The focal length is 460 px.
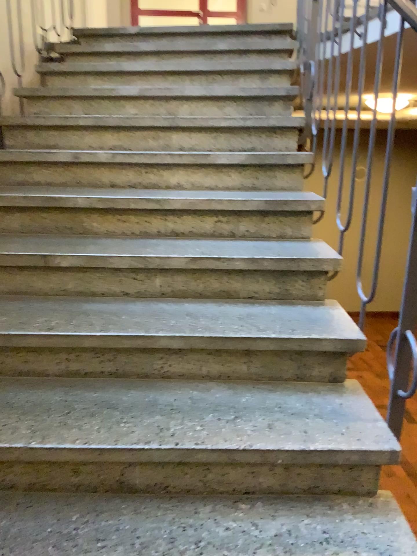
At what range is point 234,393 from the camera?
137cm

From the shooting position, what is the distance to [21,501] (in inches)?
45.9

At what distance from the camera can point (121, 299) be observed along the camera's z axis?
5.37ft

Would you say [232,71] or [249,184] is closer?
[249,184]

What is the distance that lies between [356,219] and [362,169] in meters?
0.15

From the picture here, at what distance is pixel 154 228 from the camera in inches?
73.4

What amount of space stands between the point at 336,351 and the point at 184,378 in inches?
18.4

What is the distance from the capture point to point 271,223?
6.18ft

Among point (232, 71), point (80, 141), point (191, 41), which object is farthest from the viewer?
point (191, 41)

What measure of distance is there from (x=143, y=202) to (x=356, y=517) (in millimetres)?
1421

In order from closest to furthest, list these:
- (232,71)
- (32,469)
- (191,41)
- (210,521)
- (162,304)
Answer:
(210,521)
(32,469)
(162,304)
(232,71)
(191,41)

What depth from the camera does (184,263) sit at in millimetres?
1627

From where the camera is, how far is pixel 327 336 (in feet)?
4.51

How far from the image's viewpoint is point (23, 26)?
316cm

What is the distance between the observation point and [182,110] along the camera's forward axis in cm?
253

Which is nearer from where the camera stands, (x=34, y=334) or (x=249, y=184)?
(x=34, y=334)

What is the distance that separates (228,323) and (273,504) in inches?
20.3

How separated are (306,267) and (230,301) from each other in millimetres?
293

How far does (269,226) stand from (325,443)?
954 mm

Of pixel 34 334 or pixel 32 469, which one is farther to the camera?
pixel 34 334

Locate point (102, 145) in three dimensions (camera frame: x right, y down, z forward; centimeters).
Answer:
(-53, -64, 233)

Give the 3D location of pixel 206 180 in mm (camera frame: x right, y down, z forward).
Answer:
(-6, -426, 2143)

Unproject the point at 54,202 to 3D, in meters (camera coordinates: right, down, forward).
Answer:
(-0.67, -0.31, 2.02)
